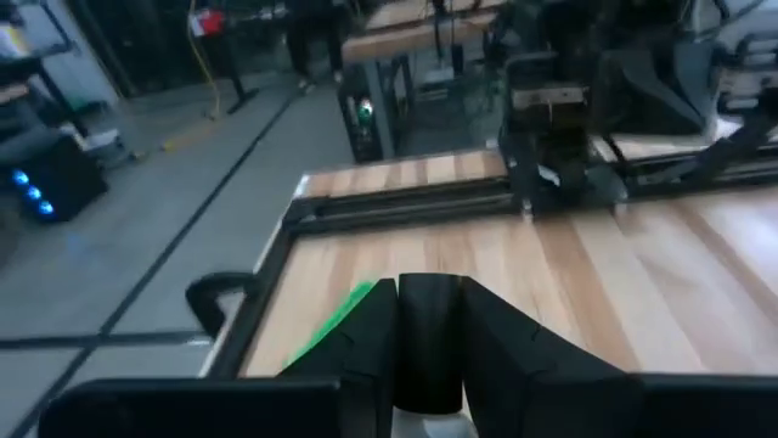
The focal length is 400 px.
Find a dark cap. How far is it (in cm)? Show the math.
Pixel: (430, 335)
Edge pixels: (427, 413), (430, 274)
Apparent size = sqrt((430 - 427)^2 + (413 - 274)^2) = 139 px
Physical size ≈ 3.1 cm
Depth = focal length * physical size / apparent size = 400 * 3.1 / 139 = 8.9 cm
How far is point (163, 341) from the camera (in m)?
1.669
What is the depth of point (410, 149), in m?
2.261
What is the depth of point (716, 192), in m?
0.455
